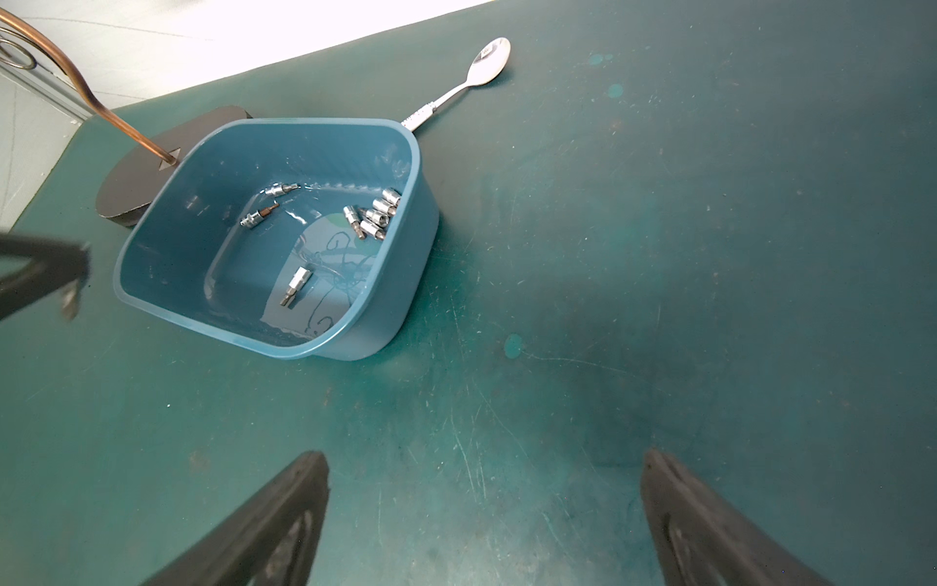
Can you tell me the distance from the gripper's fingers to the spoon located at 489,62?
34.8 cm

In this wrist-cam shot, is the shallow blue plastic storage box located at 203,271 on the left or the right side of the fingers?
left

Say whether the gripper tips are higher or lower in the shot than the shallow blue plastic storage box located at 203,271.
lower

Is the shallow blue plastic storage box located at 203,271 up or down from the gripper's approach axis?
down

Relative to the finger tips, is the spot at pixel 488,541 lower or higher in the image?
lower

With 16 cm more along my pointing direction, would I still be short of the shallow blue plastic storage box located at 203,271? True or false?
true

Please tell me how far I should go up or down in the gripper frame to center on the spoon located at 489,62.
up 12.9 cm

